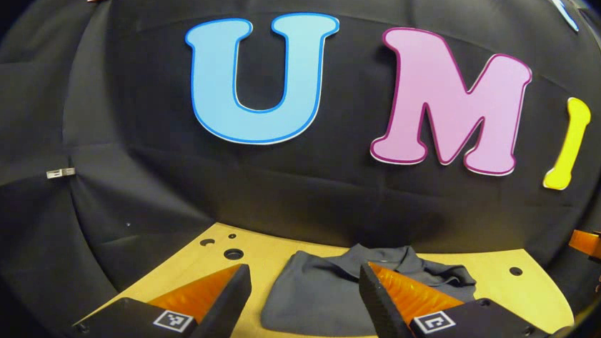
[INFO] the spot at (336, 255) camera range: 599 mm.
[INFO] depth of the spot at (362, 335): 308 mm.
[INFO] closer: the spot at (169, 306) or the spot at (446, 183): The spot at (169, 306).
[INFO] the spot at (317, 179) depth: 503 mm.
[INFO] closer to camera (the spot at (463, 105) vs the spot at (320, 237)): The spot at (463, 105).
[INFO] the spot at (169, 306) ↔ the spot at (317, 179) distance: 437 mm.
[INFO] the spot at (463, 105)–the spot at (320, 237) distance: 520 mm.
